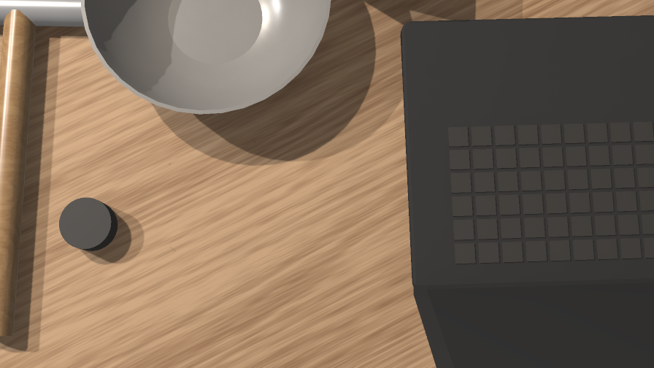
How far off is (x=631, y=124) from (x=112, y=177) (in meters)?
0.428

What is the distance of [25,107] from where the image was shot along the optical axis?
66.2 centimetres

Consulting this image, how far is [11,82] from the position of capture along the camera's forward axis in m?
0.658

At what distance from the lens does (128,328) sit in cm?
65.4

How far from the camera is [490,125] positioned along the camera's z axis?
2.203ft

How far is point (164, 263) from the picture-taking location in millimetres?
663

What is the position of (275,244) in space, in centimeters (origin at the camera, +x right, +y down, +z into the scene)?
(-4.2, 4.9, 66.6)

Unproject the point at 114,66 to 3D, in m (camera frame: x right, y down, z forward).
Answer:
(-0.164, -0.091, 0.636)

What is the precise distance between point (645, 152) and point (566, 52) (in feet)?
0.342

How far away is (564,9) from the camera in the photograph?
0.700m

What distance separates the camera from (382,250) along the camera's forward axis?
66.7 cm

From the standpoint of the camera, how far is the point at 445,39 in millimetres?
682

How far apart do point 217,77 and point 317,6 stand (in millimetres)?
102

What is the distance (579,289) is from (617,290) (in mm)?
28

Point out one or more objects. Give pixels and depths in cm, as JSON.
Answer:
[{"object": "cylinder", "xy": [87, 224], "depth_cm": 64.5}]
